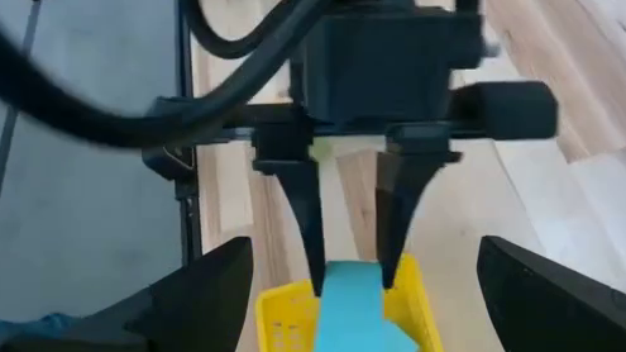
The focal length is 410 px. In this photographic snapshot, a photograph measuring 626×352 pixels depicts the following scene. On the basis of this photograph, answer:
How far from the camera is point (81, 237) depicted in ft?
5.388

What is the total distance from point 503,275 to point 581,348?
2.5 cm

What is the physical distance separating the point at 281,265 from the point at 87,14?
8.217 ft

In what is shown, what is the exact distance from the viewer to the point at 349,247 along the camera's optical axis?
0.339 meters

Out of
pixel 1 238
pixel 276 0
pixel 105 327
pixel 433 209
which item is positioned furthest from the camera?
pixel 1 238

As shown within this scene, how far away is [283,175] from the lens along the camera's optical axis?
0.186 m

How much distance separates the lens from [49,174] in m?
1.865

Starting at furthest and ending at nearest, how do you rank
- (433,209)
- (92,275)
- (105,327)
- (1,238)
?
(1,238) → (92,275) → (433,209) → (105,327)

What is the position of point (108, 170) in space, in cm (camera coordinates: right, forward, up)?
(-86.0, 176.2, 2.3)

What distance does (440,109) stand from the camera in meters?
0.138

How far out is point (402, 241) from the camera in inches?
8.02

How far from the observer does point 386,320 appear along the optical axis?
10.83 inches

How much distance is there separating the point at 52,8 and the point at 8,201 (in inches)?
50.14

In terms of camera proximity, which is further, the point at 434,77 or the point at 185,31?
the point at 185,31

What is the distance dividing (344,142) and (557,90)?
0.186 meters

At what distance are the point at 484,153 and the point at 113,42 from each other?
2.234 m

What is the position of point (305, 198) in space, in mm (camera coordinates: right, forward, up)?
(-3, 192, -10)

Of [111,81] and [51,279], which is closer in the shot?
[51,279]

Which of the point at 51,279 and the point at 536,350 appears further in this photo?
the point at 51,279

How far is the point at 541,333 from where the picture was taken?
0.078 meters

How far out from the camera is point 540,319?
0.257 feet

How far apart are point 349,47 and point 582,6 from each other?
1.147 ft

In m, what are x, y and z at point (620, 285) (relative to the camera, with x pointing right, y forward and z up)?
(0.206, 0.264, -0.073)
